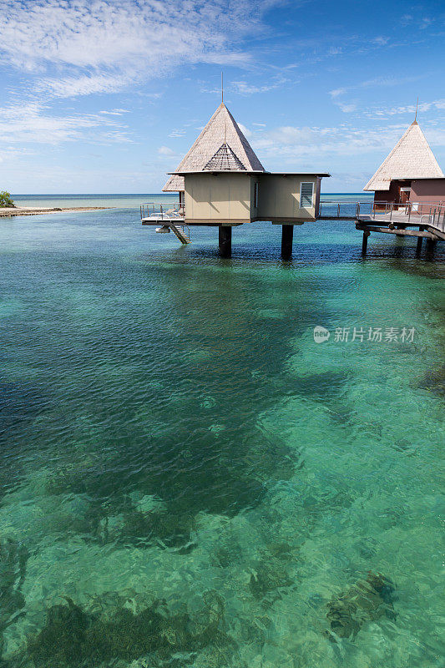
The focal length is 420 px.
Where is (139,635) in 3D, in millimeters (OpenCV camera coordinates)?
(-1360, 4967, 6891)

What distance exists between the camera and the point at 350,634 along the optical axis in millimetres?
6863

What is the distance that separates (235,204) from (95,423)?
82.0 feet

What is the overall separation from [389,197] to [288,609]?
139 ft

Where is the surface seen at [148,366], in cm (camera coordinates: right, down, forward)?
(-293, 130, 1653)

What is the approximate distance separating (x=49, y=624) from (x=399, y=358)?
1499cm

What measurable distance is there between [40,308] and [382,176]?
35.7 meters

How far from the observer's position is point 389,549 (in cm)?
845

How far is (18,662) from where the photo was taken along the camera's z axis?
6.57 meters

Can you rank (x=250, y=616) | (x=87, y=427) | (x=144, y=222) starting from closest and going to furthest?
1. (x=250, y=616)
2. (x=87, y=427)
3. (x=144, y=222)

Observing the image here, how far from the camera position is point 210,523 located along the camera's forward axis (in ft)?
29.9

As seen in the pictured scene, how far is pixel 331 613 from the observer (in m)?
7.21

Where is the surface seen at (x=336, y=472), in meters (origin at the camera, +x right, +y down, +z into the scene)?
(2.90, 3.53, 10.71)

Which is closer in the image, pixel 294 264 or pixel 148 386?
pixel 148 386

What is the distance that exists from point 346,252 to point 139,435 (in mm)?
42526

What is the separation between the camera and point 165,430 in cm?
1234

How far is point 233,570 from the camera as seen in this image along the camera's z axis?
8.05m

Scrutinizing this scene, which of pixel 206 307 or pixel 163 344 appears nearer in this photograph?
pixel 163 344

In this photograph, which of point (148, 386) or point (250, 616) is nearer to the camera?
point (250, 616)

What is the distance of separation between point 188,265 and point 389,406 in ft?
95.8

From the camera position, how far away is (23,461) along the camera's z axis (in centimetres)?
1107

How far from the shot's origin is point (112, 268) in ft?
130

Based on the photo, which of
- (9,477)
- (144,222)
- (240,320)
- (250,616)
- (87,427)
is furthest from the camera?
(144,222)
